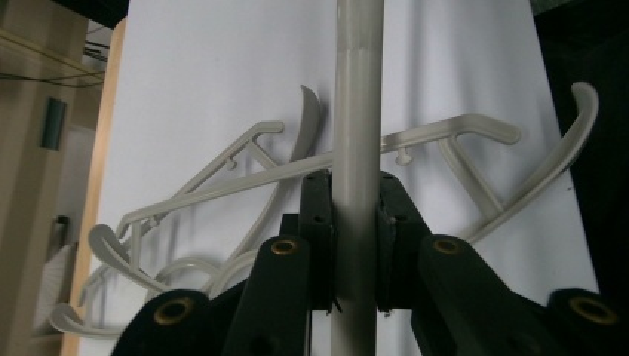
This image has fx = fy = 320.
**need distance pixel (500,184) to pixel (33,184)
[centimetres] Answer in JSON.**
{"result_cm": 152.7}

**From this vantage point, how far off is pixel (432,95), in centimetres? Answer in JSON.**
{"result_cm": 21.1}

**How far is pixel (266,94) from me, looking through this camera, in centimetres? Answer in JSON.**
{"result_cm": 29.7}

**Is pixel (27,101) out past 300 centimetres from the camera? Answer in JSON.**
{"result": false}

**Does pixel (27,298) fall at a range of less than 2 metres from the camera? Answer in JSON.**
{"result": true}

